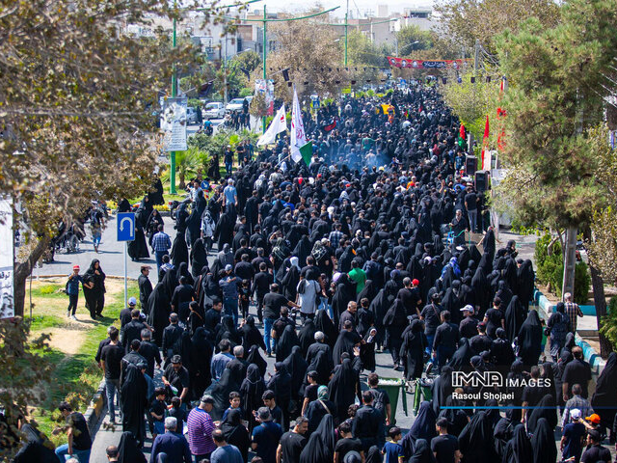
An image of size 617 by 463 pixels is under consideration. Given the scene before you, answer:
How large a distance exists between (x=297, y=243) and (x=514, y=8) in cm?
1739

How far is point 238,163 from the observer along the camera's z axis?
38595mm

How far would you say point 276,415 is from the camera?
1033 cm

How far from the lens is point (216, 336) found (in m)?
12.9

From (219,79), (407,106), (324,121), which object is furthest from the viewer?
(407,106)

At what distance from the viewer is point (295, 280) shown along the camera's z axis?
16.4 meters

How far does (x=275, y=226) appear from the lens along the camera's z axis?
2013 centimetres

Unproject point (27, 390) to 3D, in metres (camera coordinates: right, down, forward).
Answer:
(-2.23, 1.26, 7.48)

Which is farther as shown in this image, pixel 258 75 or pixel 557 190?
pixel 258 75

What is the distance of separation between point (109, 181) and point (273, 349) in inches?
223

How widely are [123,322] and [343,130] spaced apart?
1244 inches

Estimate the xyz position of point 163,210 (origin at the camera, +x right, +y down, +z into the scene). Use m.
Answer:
(-4.25, -0.61, 27.64)

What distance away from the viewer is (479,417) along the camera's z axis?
32.6 feet

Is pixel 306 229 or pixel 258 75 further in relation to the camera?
pixel 258 75

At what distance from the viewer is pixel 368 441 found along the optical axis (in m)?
9.85

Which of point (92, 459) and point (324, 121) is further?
point (324, 121)

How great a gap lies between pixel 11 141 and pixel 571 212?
11.1 metres

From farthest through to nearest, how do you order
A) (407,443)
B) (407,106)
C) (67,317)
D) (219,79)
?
(407,106)
(67,317)
(407,443)
(219,79)

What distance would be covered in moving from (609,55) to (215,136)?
23.2m

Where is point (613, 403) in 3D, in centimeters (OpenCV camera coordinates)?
(385, 217, 1197)

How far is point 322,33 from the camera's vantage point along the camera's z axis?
53.4 meters

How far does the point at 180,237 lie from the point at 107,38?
11763 millimetres

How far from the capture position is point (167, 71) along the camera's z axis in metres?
7.76
